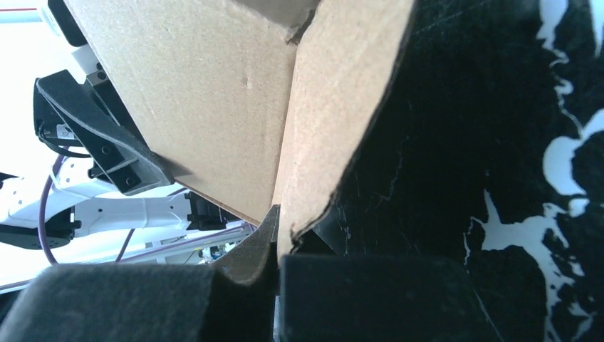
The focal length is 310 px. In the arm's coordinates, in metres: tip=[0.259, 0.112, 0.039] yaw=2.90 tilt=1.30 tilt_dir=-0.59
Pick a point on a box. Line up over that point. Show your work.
Box: pixel (250, 78)
Going straight down, the gripper lands at: (343, 200)
Gap right in the image ≈ 0.002 m
Gap up in the image ≈ 0.064 m
Image right, in the arm's axes = (cos(yaw), sin(yaw)) = (cos(2.90), sin(2.90)) = (-0.971, 0.239)
Image up, in the arm's axes = (-sin(yaw), cos(yaw)) = (-0.239, -0.971)
Move = gap right × image right + gap up × image up = 0.002 × (-0.971, 0.239) + 0.064 × (-0.239, -0.971) = (-0.017, -0.062) m
New position = tip + move = (0.259, 0.112) + (-0.017, -0.062) = (0.242, 0.050) m
Distance to move = √((-0.017)² + (-0.062)²) = 0.064 m
Lined up before moving (within 0.02 m)? 0.064 ≥ 0.02, so no
